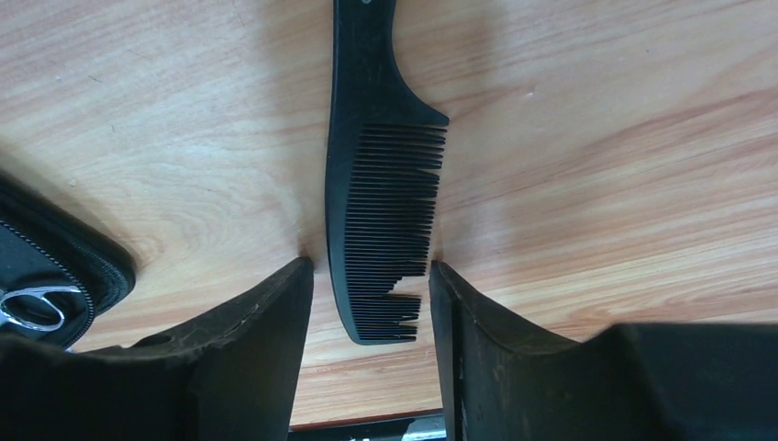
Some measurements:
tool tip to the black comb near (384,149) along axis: 0.6 centimetres
